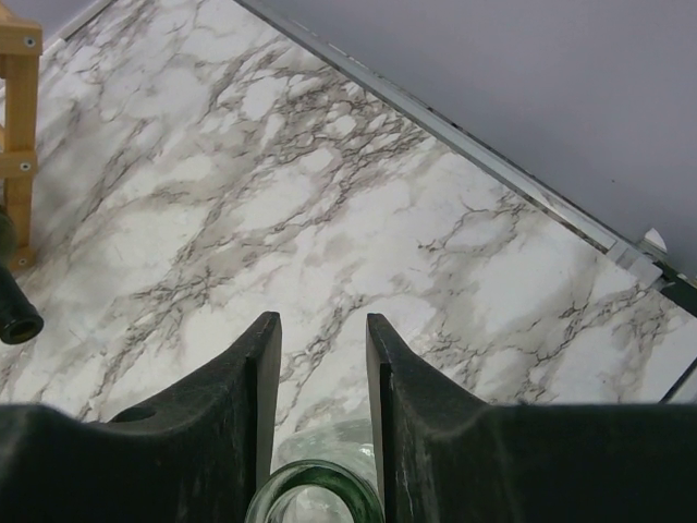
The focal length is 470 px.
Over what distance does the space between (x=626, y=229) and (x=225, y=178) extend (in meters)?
0.36

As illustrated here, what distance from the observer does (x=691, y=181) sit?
1.049ft

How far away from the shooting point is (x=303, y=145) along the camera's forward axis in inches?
17.74

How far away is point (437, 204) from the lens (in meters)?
0.41

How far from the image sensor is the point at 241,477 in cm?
9.5

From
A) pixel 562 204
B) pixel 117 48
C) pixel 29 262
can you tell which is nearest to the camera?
pixel 562 204

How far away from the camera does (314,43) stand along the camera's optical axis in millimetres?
506

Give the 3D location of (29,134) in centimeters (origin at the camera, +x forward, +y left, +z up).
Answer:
(38.5, 26.4, 10.5)

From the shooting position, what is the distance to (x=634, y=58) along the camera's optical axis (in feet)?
0.92

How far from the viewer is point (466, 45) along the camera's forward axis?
381 mm

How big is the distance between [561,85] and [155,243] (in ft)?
1.20

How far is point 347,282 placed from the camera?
1.291ft

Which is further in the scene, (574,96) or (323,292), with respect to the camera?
(323,292)

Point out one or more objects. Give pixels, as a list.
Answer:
- clear-green wine bottle (315,503)

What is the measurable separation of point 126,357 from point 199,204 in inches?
6.01

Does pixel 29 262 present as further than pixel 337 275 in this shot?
Yes

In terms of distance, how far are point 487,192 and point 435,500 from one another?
0.37 meters

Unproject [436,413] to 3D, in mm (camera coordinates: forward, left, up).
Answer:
(73, -14, -24)
